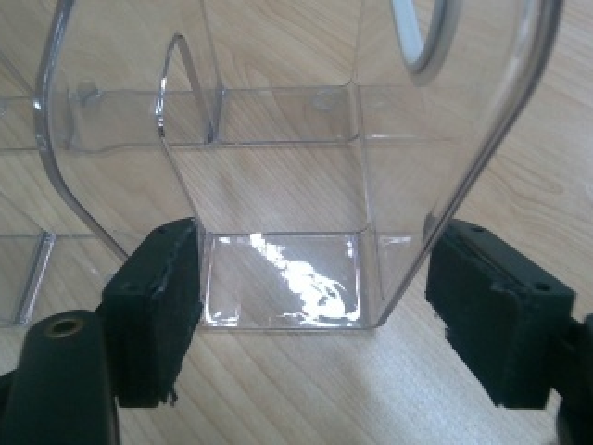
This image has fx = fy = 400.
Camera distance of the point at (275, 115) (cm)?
23.2 centimetres
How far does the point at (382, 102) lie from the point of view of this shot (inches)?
9.1 inches
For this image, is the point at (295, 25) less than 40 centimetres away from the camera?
yes
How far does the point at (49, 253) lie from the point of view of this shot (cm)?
19.3 centimetres
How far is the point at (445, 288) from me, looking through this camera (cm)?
9.1 centimetres
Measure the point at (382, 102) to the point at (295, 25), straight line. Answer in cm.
9.2 centimetres
